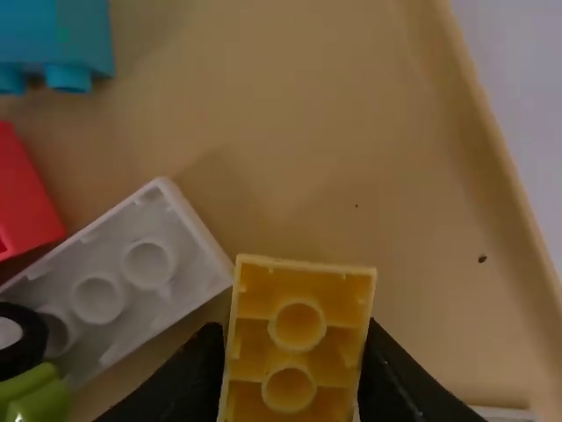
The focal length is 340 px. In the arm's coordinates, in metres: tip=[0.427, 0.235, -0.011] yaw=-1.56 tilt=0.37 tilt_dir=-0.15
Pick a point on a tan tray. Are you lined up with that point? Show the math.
Tan tray: at (351, 132)
Going straight down, the gripper lands at: (290, 338)
Gap right in the picture: about 0.018 m
Gap up in the picture: about 0.057 m
Picture right, in the arm's axes = (cos(yaw), sin(yaw)) = (cos(-1.56), sin(-1.56)) = (0.011, -1.000)
Picture up, in the arm's axes = (-sin(yaw), cos(yaw)) = (1.000, 0.011)
Move = gap right * picture right + gap up * picture up = 0.018 * (0.011, -1.000) + 0.057 * (1.000, 0.011) = (0.057, -0.017) m
New position = tip + move = (0.427, 0.235) + (0.057, -0.017) = (0.484, 0.218) m
Distance to move = sqrt(0.057^2 + (-0.017)^2) = 0.059 m
Lined up (within 0.02 m)? 0.059 >= 0.02, so no
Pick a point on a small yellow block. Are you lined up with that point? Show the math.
Small yellow block: at (300, 285)
Going straight down, the gripper lands at: (290, 338)
Gap right in the picture: about 0.001 m
Gap up in the picture: about 0.019 m
Picture right, in the arm's axes = (cos(yaw), sin(yaw)) = (cos(-1.56), sin(-1.56)) = (0.011, -1.000)
Picture up, in the arm's axes = (-sin(yaw), cos(yaw)) = (1.000, 0.011)
Move = gap right * picture right + gap up * picture up = 0.001 * (0.011, -1.000) + 0.019 * (1.000, 0.011) = (0.019, -0.001) m
New position = tip + move = (0.427, 0.235) + (0.019, -0.001) = (0.446, 0.234) m
Distance to move = sqrt(0.019^2 + (-0.001)^2) = 0.019 m
Lined up (within 0.02 m)? 0.019 < 0.02, so yes
